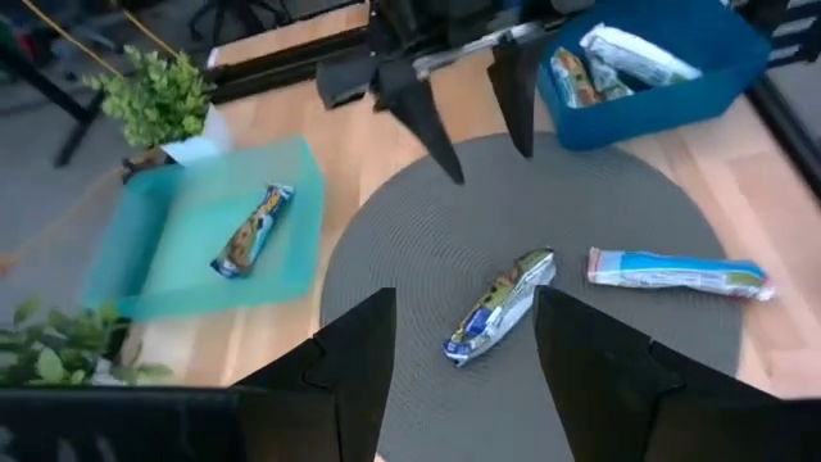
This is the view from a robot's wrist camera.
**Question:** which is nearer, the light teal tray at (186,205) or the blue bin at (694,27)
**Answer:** the blue bin

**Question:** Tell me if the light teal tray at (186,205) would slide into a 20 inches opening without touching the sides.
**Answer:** yes

